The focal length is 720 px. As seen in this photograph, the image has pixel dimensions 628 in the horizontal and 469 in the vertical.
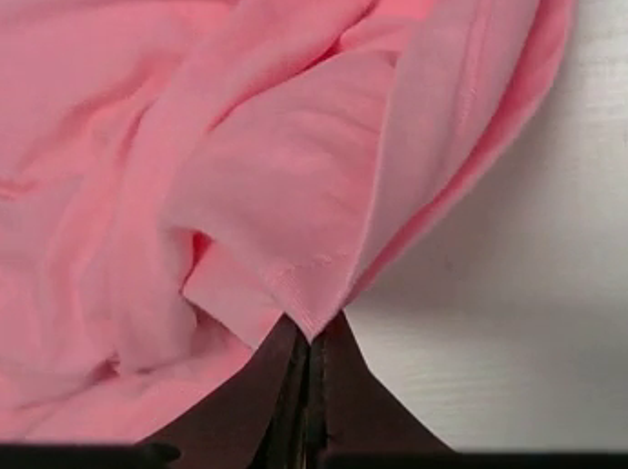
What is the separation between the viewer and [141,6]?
34.2cm

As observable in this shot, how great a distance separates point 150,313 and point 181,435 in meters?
0.250

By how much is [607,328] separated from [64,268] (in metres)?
0.255

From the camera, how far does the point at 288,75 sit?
1.011 ft

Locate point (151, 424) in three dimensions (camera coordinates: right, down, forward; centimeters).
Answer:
(-8.0, 9.5, 35.7)

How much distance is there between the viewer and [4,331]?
370 millimetres

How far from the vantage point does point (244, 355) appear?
331 millimetres

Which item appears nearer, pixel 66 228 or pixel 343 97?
pixel 343 97

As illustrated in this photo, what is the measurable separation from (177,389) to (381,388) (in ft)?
0.872

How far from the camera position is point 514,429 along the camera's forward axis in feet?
0.991

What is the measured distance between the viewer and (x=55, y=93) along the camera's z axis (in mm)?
357

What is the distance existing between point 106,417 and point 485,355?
0.635 ft

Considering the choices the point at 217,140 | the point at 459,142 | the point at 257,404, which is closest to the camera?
the point at 257,404

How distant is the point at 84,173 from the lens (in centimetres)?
35.5

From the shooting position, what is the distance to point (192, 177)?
292mm

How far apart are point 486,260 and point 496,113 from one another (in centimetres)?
6.7

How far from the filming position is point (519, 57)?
272 millimetres

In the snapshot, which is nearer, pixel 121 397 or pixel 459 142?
pixel 459 142

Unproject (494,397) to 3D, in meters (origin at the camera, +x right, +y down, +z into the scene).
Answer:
(0.078, 0.070, 0.304)

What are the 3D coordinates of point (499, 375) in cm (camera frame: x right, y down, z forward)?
(8.0, 6.1, 30.3)

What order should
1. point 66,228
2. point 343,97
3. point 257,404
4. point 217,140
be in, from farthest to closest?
1. point 66,228
2. point 217,140
3. point 343,97
4. point 257,404

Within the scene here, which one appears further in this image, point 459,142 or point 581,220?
point 581,220

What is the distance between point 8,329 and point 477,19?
27.5 centimetres
